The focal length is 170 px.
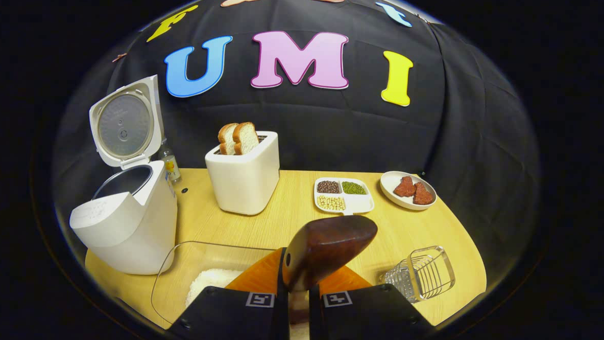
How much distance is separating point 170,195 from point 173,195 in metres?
0.024

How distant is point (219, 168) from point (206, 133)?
0.386 metres

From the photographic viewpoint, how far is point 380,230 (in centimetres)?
31.5

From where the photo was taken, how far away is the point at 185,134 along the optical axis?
21.74 inches

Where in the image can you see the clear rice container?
(172, 281)

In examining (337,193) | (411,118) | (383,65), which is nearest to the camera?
(337,193)

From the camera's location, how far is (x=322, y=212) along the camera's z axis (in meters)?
0.376

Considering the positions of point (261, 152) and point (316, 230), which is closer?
point (316, 230)

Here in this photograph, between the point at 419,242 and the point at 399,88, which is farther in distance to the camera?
the point at 399,88

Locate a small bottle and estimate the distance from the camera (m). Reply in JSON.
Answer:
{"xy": [168, 163], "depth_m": 0.422}

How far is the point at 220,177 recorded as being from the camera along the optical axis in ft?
1.013

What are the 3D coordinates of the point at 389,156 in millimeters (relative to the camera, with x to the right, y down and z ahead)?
(429, -78, 719)

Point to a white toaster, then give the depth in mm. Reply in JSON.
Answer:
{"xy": [244, 179], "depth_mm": 311}

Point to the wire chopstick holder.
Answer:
(423, 273)

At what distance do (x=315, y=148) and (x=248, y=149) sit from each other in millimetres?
358

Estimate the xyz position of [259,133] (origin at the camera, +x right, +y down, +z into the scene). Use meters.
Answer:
(-0.120, -0.117, 0.441)

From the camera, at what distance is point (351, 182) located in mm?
489

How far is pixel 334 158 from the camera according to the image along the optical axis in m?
0.693

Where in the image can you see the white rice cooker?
(127, 230)

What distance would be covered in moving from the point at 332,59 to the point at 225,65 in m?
0.395

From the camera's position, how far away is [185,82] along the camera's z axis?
1.415 feet

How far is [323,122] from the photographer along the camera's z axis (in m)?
0.610
